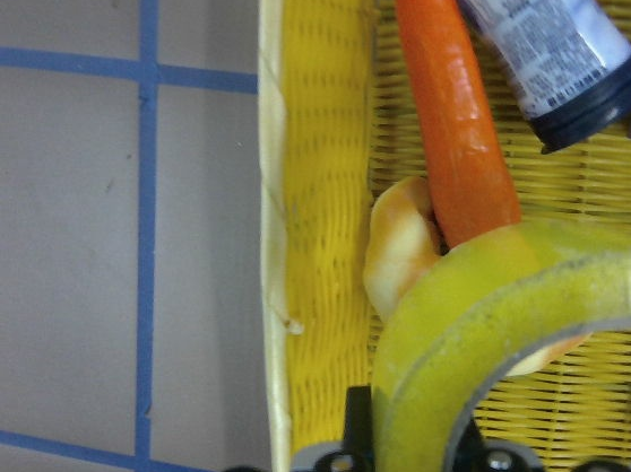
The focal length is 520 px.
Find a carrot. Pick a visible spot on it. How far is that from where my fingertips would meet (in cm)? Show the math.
Where the fingertips would meet: pixel (404, 424), depth ≈ 16.0 cm
Carrot: pixel (473, 194), depth ≈ 22.2 cm
Ahead = object depth − fingertip depth = 22.2 − 16.0 = 6.2 cm
Right of the fingertips ≈ 3.4 cm
Down from the fingertips ≈ -7.4 cm
Distance = √(ahead² + right² + down²) = √(6.2² + 3.4² + (-7.4)²) = 10.2 cm
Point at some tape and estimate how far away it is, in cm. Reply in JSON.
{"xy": [526, 287], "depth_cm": 11.2}
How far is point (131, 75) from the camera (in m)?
0.277
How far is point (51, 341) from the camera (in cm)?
32.0
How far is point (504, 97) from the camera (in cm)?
24.8
